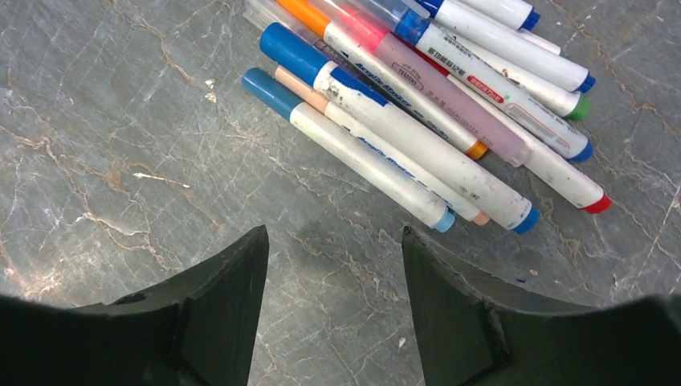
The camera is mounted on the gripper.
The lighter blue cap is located 7 cm from the end effector's fingertips.
